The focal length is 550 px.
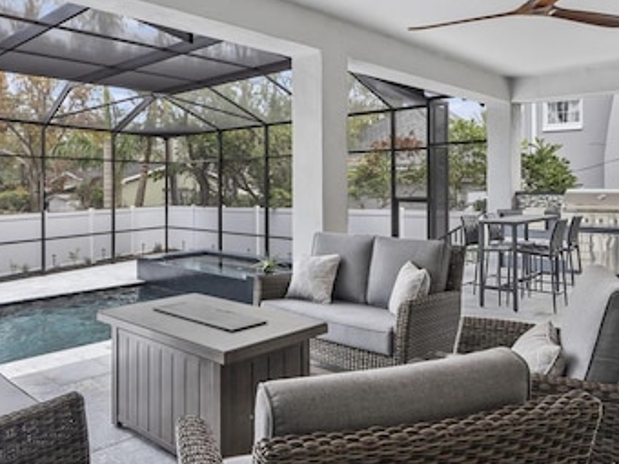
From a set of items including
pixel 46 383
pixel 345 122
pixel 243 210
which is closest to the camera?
pixel 46 383

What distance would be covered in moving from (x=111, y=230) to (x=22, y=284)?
7.32ft

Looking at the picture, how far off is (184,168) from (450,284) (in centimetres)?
781

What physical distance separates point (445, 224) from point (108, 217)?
6.12 m

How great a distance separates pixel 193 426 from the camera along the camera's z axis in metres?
1.67

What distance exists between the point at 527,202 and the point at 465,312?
3254mm

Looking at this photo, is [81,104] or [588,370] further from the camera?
[81,104]

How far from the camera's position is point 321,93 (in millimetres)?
5054

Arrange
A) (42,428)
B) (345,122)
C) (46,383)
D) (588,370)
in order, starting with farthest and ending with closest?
(345,122)
(46,383)
(588,370)
(42,428)

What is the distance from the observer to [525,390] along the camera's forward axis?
1.24m

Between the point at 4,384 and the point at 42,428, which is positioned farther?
the point at 4,384

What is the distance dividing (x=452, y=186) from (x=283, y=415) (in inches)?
296

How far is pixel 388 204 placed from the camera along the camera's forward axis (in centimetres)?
806

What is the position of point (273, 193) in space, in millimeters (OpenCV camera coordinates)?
(-625, -684, 9462)

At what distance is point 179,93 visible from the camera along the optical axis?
27.8 feet

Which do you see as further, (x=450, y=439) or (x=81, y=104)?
(x=81, y=104)

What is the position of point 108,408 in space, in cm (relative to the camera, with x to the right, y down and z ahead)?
(-118, 102, 326)

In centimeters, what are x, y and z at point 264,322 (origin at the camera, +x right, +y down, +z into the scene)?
(-24, 47, 294)

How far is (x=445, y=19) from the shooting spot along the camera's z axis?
5207 millimetres

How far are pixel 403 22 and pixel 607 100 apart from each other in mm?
8413

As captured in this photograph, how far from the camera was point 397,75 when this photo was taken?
6.11 meters

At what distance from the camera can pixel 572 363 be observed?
2.12 meters

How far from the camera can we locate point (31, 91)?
8102mm
